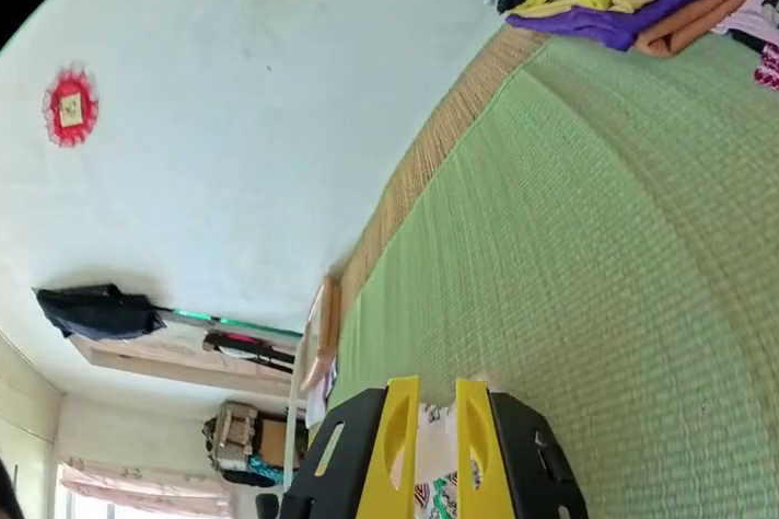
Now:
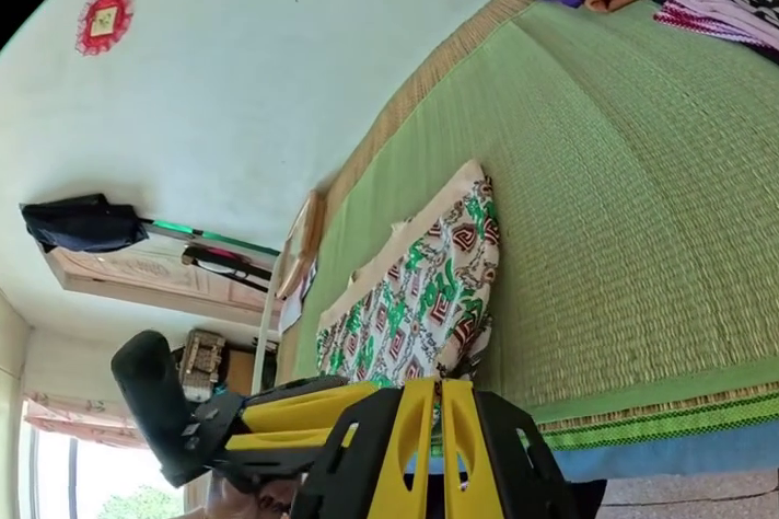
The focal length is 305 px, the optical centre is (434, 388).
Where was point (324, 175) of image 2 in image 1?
[335, 259]
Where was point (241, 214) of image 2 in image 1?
[256, 300]
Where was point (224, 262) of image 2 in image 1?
[247, 347]
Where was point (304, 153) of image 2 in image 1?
[311, 239]
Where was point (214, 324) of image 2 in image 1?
[245, 396]
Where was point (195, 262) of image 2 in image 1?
[217, 348]
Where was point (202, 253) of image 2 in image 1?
[223, 339]
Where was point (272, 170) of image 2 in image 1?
[281, 257]
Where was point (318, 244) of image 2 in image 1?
[336, 341]
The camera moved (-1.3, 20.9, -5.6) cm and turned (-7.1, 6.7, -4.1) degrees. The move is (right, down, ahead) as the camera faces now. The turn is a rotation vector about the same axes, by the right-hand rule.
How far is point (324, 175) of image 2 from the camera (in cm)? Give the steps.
In image 1: (335, 259)
Lens distortion: too large to triangulate
Depth by eye ≈ 102.2 cm
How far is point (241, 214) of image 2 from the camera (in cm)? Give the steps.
In image 1: (256, 300)
Lens distortion: too large to triangulate
Depth by eye ≈ 113.8 cm
